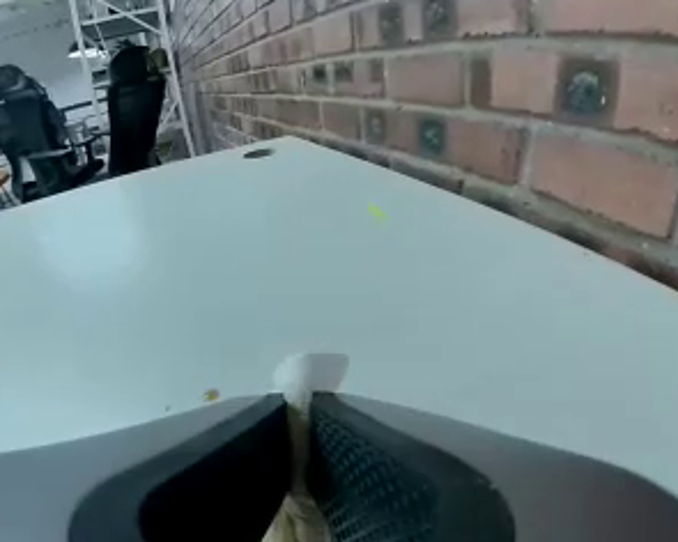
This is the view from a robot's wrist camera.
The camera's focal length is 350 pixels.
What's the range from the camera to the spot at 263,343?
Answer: 188 millimetres
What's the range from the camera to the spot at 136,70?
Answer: 1230 millimetres
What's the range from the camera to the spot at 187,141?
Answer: 2353 millimetres
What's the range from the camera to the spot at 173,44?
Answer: 1923 millimetres
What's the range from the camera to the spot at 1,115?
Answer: 1266 millimetres
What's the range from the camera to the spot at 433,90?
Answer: 309 millimetres
